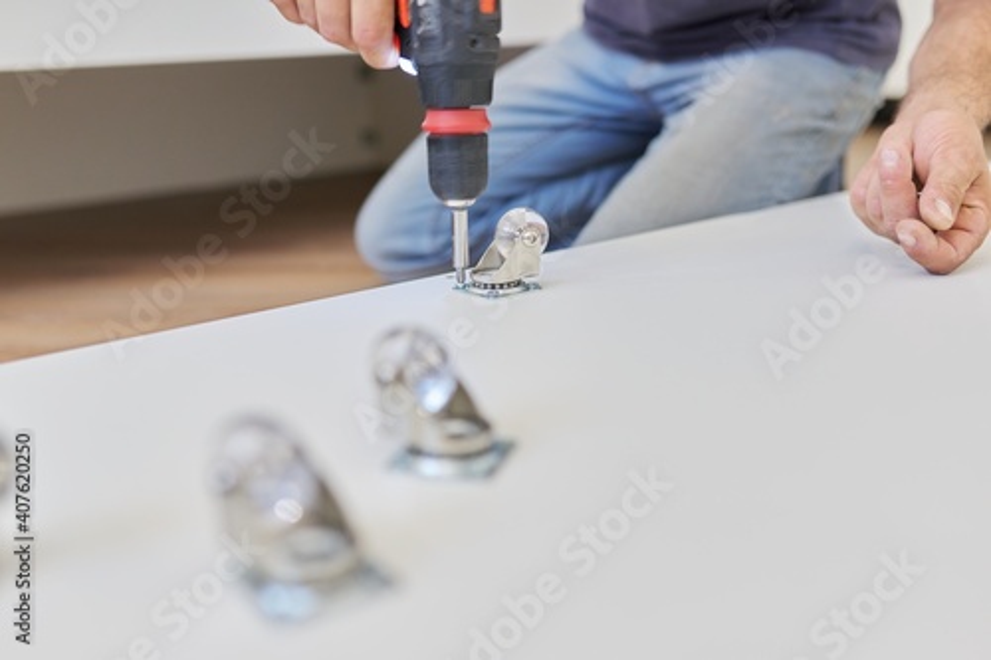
| viewer distance to the blue jeans (meters) | 1.8 |
